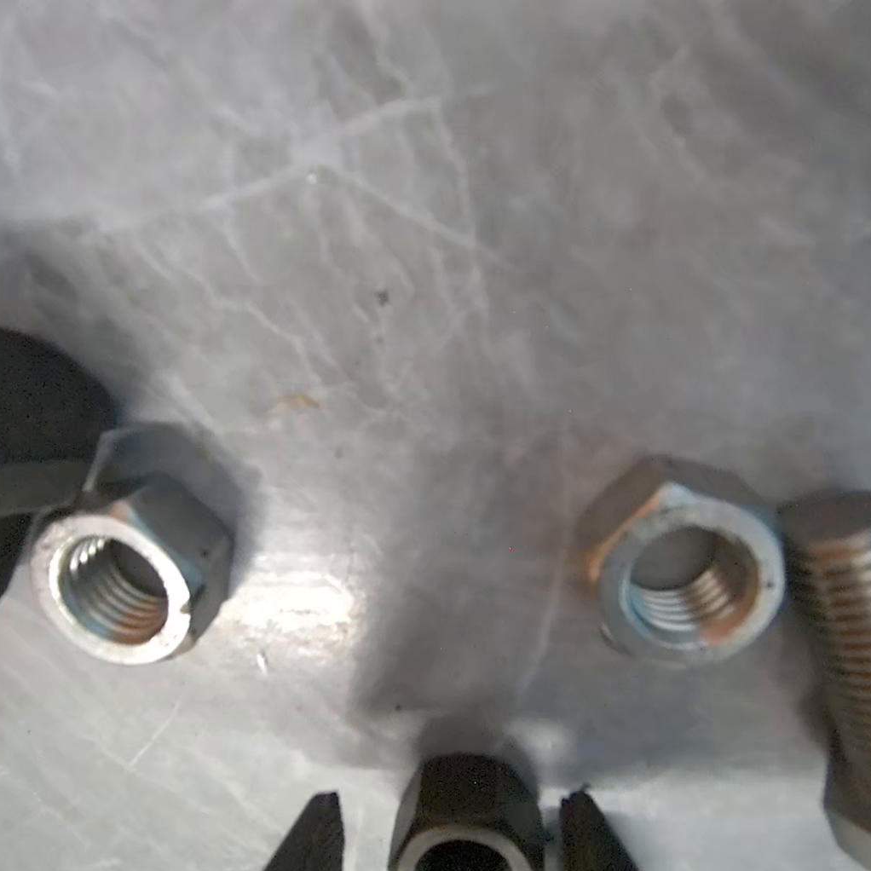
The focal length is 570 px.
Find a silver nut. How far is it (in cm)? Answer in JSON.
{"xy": [129, 608], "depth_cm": 9.0}
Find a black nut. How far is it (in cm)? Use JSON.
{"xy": [464, 854], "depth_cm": 9.9}
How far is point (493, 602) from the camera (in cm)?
9.2
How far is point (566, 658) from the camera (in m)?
0.094
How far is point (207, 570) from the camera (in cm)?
8.6
